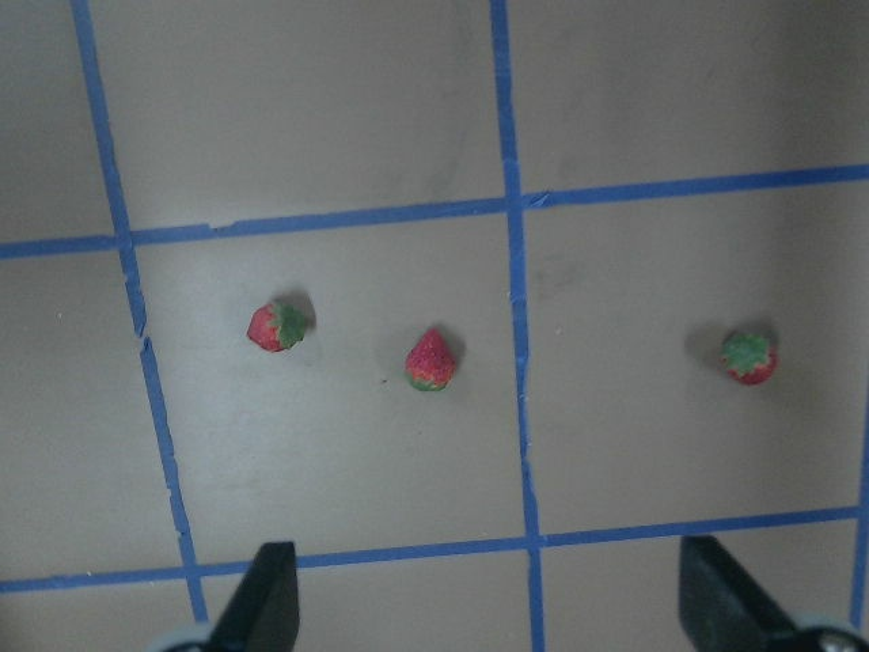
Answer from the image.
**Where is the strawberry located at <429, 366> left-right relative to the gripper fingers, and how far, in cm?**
1.9 cm left

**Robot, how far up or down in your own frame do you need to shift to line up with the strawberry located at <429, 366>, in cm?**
1.0 cm up

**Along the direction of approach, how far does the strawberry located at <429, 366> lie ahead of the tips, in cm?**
around 23.3 cm

